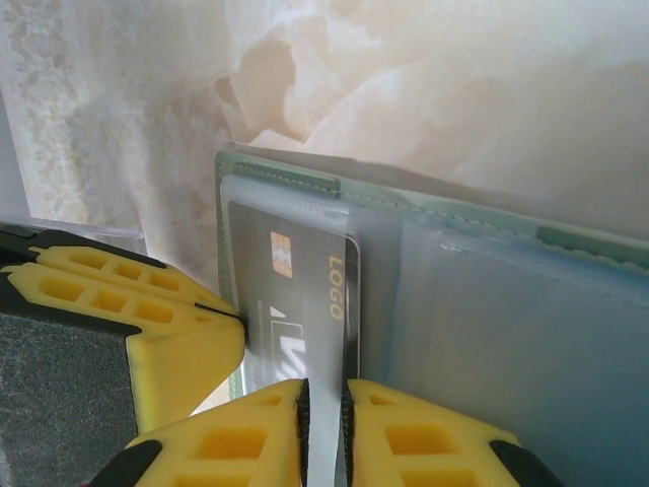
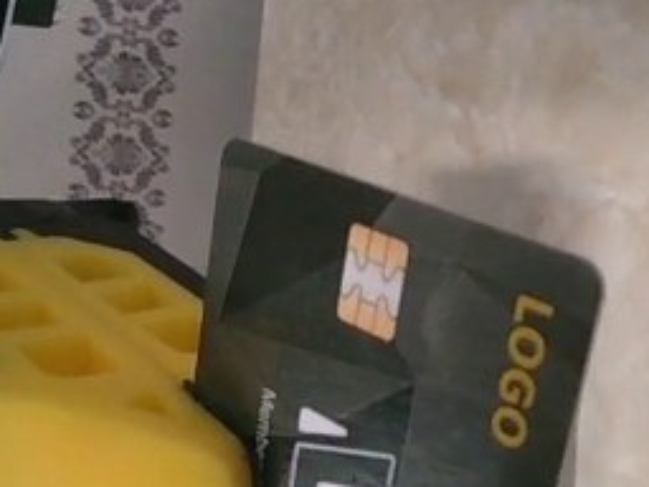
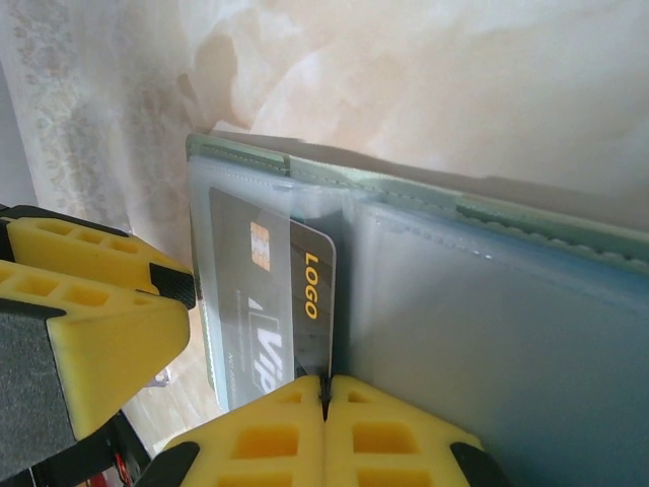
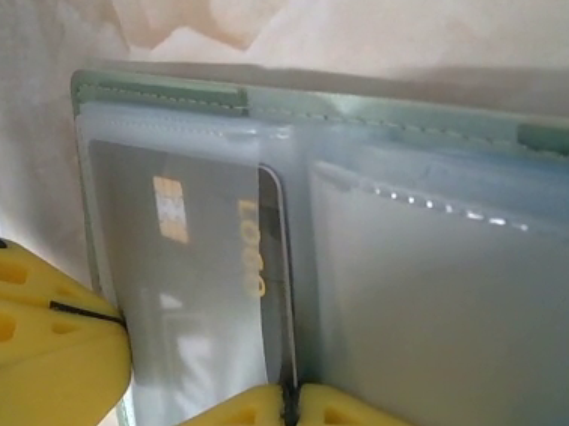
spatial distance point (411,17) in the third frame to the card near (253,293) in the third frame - 3.1 inches
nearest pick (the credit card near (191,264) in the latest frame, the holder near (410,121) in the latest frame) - the holder
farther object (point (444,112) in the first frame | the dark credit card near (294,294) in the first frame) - the dark credit card near (294,294) in the first frame
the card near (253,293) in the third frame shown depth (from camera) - 4.4 inches
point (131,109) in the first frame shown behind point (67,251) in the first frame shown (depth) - 2.5 inches
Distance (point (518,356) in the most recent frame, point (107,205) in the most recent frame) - 3.7 inches
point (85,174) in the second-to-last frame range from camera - 10.7 inches
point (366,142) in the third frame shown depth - 3.1 inches
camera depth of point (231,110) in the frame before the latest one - 4.5 inches
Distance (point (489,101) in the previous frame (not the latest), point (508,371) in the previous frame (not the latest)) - 1.6 inches
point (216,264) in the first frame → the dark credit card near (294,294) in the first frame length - 2.4 inches
